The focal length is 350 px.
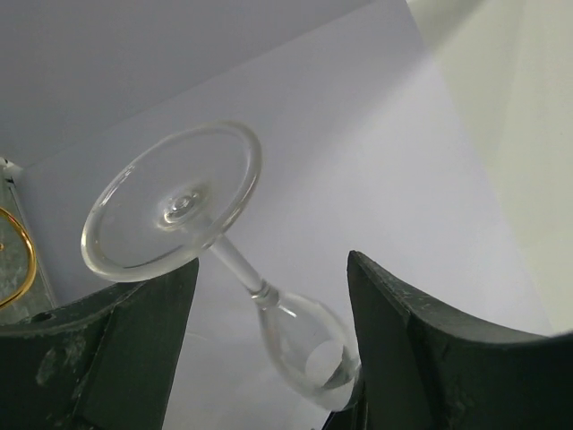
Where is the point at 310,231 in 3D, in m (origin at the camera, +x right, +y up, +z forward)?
(0.048, -0.028, 0.687)

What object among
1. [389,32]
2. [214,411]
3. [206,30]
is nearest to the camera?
[206,30]

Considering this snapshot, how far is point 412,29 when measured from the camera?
0.713 m

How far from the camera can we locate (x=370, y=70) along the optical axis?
70.8cm

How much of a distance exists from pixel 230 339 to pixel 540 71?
85.9cm

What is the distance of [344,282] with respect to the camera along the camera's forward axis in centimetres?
67.9

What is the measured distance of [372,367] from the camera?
4.81 inches

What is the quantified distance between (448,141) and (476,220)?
0.170 metres

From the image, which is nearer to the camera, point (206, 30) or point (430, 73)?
point (206, 30)

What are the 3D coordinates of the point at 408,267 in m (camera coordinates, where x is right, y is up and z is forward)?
(0.242, -0.098, 0.687)

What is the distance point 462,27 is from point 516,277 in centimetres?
54.9

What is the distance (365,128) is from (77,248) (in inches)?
25.03

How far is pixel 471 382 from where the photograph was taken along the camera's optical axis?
6.1cm

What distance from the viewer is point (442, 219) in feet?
2.283

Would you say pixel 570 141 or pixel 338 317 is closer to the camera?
pixel 338 317

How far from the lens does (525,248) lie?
2.383 feet

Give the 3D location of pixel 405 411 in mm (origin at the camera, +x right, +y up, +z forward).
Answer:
(31, -51, 91)

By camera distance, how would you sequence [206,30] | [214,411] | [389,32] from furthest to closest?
[389,32] > [214,411] > [206,30]

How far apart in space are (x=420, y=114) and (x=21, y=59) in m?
0.685

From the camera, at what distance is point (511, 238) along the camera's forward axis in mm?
704

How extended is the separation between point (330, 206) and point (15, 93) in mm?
565

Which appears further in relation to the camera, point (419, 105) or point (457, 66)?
point (457, 66)

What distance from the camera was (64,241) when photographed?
718 millimetres
